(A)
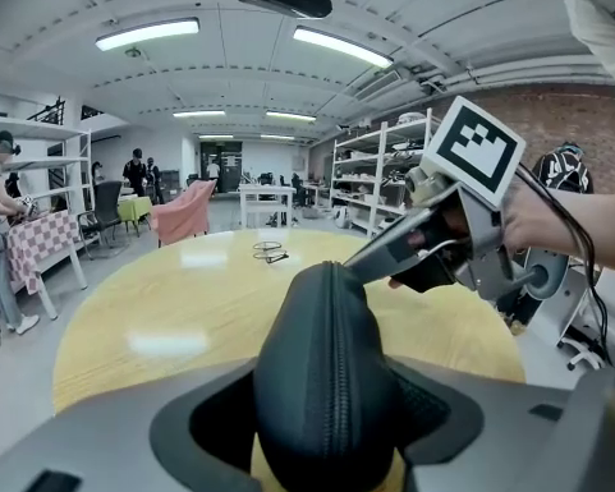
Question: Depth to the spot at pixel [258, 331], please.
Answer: ~0.6 ft

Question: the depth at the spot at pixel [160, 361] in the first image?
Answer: ~0.4 ft

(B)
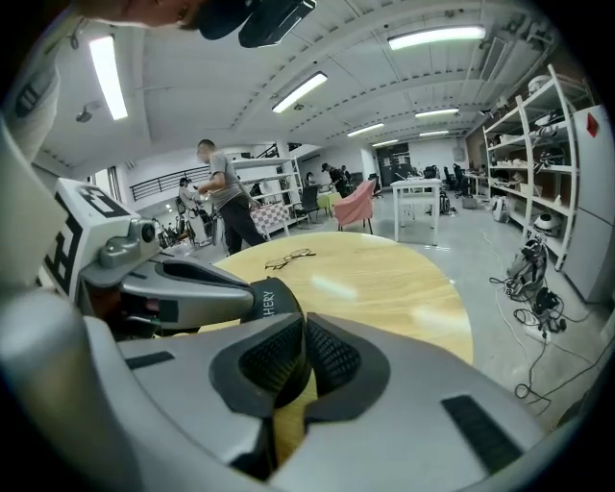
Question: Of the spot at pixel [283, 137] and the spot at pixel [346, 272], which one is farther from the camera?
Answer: the spot at pixel [283, 137]

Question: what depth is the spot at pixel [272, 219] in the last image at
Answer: ~7.6 ft

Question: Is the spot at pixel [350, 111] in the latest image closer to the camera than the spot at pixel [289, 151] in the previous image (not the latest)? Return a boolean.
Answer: true

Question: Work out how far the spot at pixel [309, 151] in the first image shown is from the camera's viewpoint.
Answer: ~18.5 ft

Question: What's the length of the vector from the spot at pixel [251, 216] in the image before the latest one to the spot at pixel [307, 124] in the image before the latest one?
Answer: ~11.2 ft

